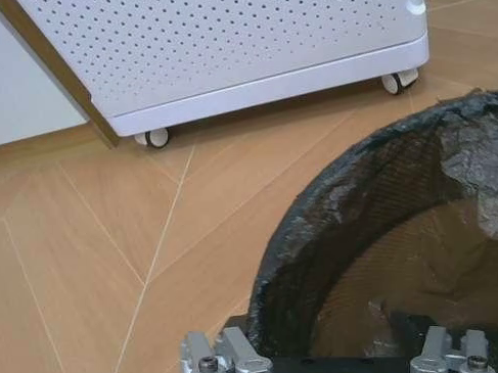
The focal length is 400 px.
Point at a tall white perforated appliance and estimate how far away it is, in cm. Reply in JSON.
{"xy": [165, 51], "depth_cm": 60.1}
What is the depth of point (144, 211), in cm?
66.8
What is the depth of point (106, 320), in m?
0.547
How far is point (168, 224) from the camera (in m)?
0.630
